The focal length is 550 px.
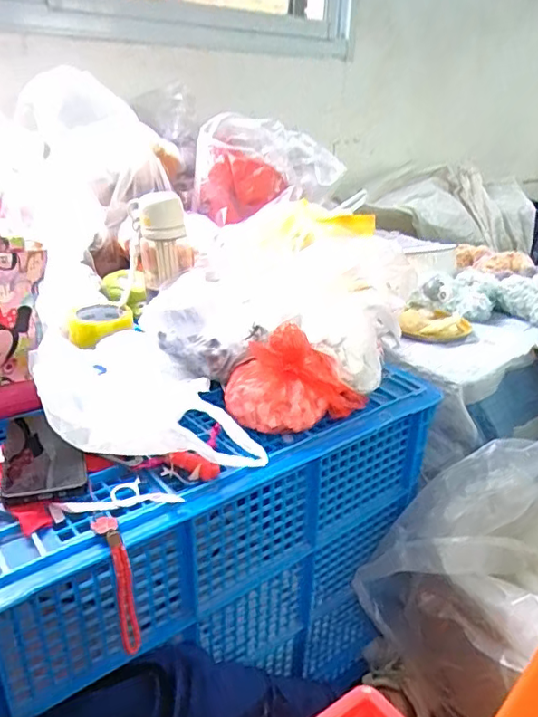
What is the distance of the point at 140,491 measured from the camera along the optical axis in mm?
574

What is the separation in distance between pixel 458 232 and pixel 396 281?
1001mm

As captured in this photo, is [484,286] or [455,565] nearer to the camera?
[455,565]

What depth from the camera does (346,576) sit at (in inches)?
30.99

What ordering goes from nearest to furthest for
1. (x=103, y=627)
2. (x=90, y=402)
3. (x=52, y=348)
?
(x=103, y=627) → (x=90, y=402) → (x=52, y=348)

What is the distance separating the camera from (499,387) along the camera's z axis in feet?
2.696

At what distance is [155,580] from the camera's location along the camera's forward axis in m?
0.558

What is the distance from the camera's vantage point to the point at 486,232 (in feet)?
5.431

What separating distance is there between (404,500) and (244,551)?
283 millimetres

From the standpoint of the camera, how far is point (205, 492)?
56.2 cm

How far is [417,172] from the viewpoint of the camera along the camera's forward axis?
1733 millimetres

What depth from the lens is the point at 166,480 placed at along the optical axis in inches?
23.01

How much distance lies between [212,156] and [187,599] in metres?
0.953

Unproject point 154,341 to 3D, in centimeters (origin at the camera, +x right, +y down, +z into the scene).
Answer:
(-14.6, -2.1, 70.6)

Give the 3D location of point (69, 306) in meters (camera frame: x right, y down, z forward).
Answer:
(-0.311, -0.081, 0.861)

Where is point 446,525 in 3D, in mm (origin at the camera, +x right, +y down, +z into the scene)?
(235, 222, 735)

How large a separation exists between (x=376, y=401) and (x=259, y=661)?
14.50 inches

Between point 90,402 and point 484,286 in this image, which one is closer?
point 90,402

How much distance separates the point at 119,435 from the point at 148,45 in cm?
95.1

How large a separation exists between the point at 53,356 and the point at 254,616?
0.406m

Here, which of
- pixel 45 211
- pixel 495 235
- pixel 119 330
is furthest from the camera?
pixel 495 235

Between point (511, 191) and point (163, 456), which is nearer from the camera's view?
point (163, 456)

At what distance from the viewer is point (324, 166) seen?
1280 mm
